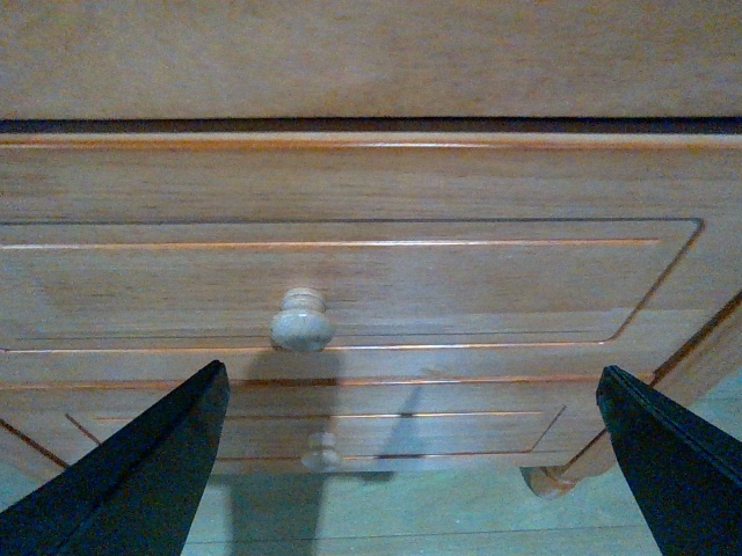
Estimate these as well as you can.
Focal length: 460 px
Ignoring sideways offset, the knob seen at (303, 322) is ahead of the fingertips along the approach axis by 4.8 centimetres.
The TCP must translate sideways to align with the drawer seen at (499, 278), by 3.5 centimetres to the right.
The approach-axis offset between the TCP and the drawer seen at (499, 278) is 5.9 centimetres.
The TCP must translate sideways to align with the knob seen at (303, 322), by 3.1 centimetres to the left.
